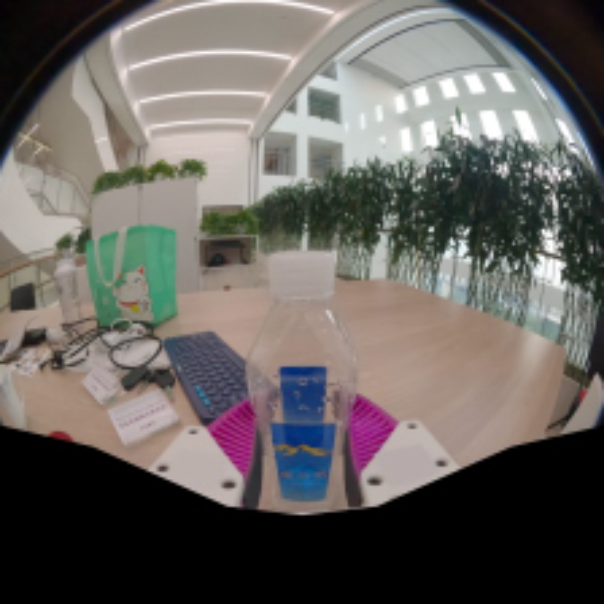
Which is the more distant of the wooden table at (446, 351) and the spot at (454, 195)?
The spot at (454, 195)
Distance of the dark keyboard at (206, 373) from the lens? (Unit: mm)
334 mm
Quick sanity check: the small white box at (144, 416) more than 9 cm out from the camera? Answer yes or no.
Yes
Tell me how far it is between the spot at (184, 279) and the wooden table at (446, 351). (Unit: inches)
112.8 in
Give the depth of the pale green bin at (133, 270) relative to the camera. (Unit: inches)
18.0 in
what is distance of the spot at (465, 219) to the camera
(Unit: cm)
145.0 cm
